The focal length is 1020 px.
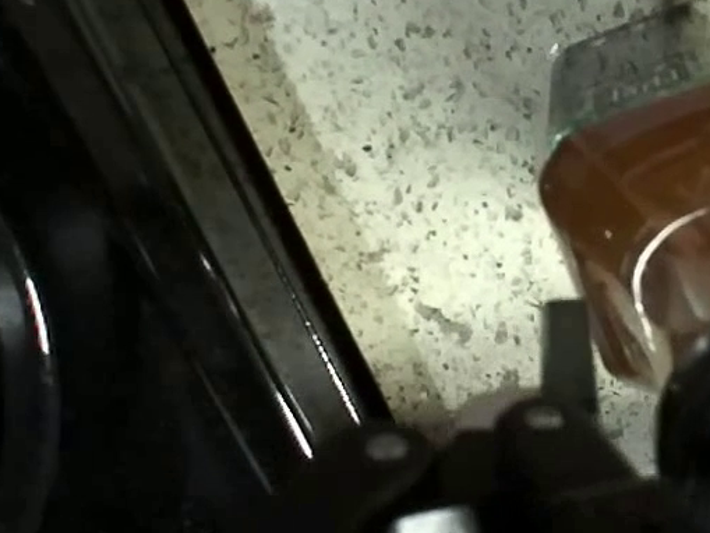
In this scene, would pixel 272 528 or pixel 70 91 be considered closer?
pixel 272 528

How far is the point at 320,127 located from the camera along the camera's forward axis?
13.09 inches

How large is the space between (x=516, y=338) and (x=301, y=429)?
82 millimetres

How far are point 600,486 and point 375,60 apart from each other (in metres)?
0.237

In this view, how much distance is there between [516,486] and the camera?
11.6 centimetres

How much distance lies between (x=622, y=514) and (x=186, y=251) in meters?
0.211

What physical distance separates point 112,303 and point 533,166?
5.17 inches

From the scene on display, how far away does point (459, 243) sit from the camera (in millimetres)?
338

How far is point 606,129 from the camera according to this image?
0.193m

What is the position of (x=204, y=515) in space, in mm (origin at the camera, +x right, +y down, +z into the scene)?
(-44, 76, 328)

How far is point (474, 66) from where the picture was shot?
0.317 m

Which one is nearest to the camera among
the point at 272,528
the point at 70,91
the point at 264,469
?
the point at 272,528

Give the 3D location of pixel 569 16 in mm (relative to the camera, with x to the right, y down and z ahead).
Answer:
(65, -77, 306)

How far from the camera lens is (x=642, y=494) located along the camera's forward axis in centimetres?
9.8

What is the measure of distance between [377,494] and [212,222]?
0.643 ft

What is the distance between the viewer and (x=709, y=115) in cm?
18.0

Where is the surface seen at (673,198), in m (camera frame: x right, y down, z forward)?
(0.055, -0.012, 0.171)

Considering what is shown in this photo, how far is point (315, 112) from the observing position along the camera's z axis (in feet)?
1.086

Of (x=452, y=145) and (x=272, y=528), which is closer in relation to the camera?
(x=272, y=528)

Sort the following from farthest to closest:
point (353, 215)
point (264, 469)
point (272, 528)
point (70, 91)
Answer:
point (353, 215) > point (264, 469) > point (70, 91) > point (272, 528)

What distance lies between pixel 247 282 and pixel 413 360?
2.99 inches

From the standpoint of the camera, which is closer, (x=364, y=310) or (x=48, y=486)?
(x=48, y=486)

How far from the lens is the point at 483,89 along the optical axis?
319mm
